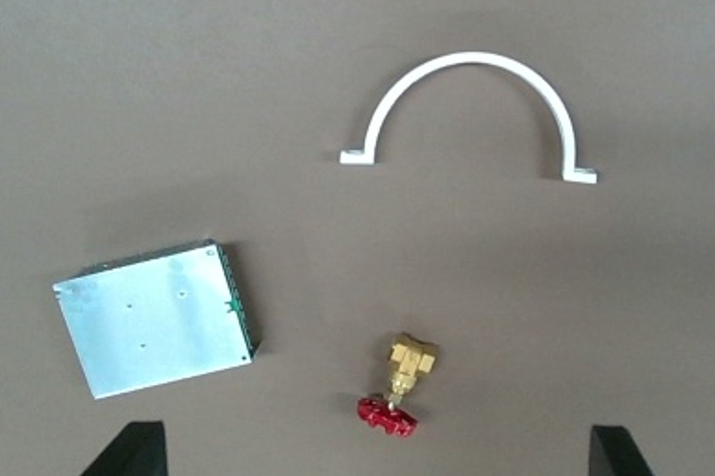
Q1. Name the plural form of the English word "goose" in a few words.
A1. The plural is "geese".

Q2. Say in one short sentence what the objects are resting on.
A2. The objects are resting on a plain grey-brown surface.

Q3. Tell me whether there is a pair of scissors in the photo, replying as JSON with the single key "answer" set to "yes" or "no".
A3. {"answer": "no"}

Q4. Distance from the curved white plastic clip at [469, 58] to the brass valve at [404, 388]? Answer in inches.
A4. 10.5

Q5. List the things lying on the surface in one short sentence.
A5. There is a silver metal box, a curved white bracket and a brass valve with a red handle.

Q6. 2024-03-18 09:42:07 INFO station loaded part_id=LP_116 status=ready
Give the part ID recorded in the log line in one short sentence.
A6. The part ID is LP_116.

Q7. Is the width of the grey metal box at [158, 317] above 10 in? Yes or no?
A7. No.

